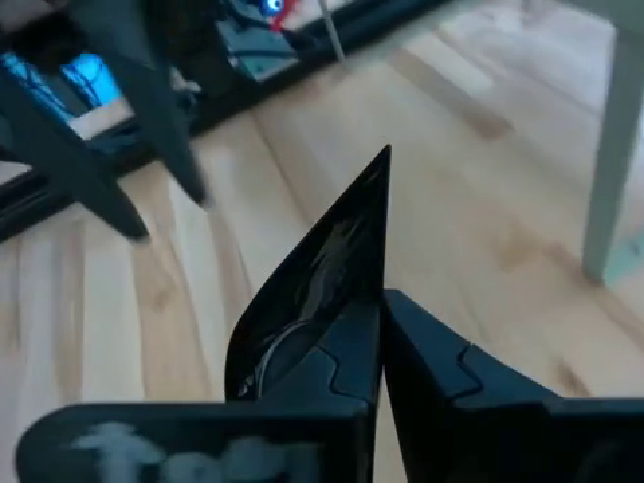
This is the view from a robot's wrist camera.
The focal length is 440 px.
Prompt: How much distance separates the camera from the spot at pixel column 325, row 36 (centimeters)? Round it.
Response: 45 cm

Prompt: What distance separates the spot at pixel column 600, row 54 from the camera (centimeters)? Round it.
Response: 32 cm

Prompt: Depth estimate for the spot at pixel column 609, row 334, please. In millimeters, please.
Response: 204 mm

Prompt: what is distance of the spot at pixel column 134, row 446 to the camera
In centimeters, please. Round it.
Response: 4 cm

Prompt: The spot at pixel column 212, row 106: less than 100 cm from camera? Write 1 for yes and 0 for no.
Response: 1

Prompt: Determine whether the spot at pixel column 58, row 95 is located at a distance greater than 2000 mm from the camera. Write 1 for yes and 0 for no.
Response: 0

